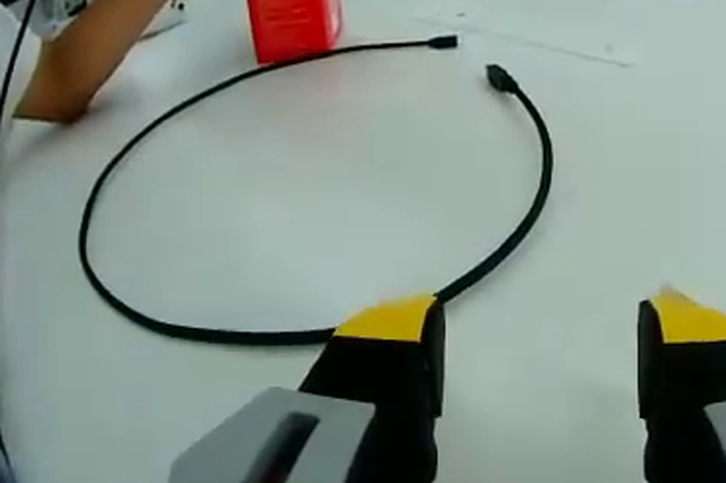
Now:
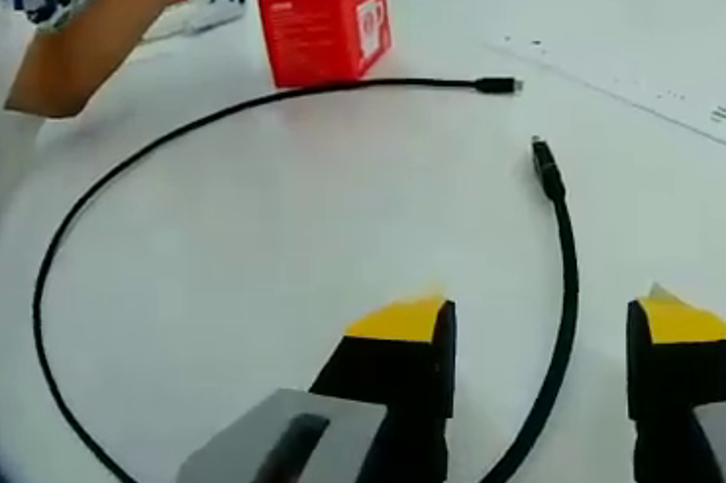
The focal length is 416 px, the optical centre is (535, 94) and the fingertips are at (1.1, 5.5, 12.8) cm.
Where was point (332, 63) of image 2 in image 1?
[309, 38]
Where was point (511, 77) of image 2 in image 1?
[455, 35]
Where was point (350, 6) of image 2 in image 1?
out of view
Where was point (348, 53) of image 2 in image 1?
[323, 28]
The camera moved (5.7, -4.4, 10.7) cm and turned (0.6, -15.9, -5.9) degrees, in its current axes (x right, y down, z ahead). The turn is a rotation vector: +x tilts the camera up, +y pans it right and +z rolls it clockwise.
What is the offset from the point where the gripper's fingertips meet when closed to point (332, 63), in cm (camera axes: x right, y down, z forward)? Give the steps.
Same point in image 1: (309, 38)
Lens distortion: too large to triangulate
Depth by eye ~ 30.9 cm
Right of the camera ~ -16.5 cm
Down from the camera ~ -2.5 cm
Offset = (right, down, depth) - fingertips = (-16.5, -2.5, 30.9) - (1.1, 5.5, 12.8) = (-17.6, -8.0, 18.1) cm
Between the fingers? no
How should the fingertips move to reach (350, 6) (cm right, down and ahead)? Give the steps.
Same point in image 1: out of view, so can't triangulate
Depth by eye ~ 30.2 cm
Right of the camera ~ -14.7 cm
Down from the camera ~ -7.0 cm
Offset = (right, down, depth) - fingertips = (-14.7, -7.0, 30.2) - (1.1, 5.5, 12.8) = (-15.8, -12.5, 17.4) cm
Between the fingers? no
